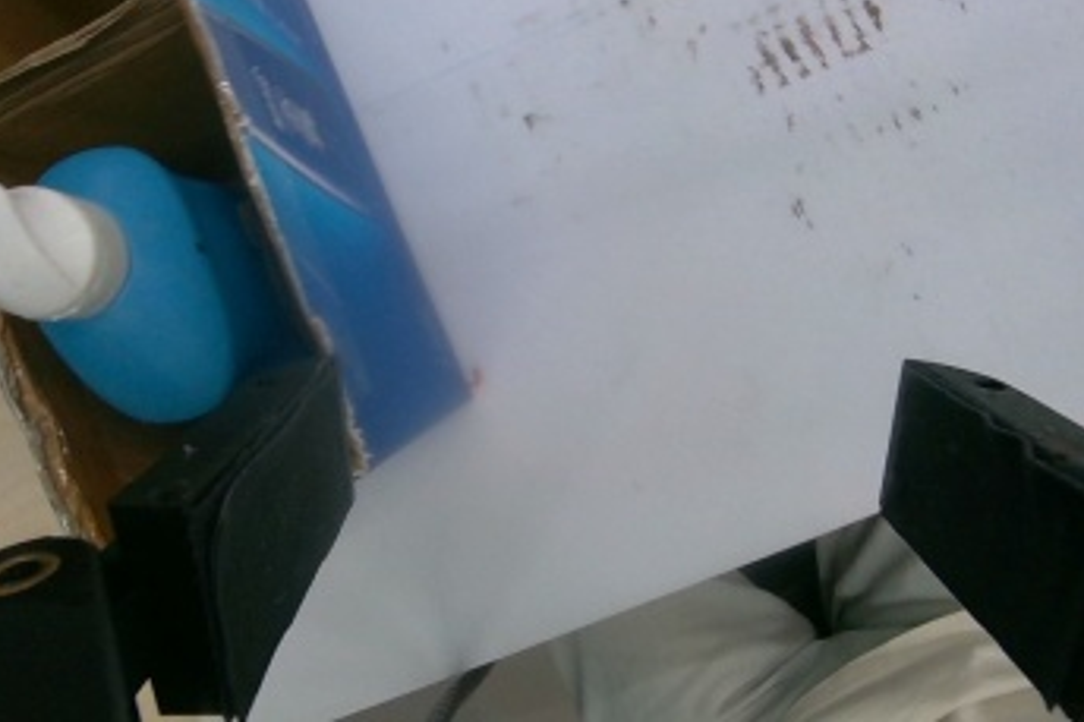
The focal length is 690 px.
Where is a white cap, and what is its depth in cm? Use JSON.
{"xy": [33, 250], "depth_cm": 16.1}
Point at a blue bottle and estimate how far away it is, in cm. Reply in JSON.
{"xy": [149, 304], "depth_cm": 19.0}
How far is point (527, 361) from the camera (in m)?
0.358
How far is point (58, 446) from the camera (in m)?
0.207
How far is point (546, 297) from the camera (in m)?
0.356
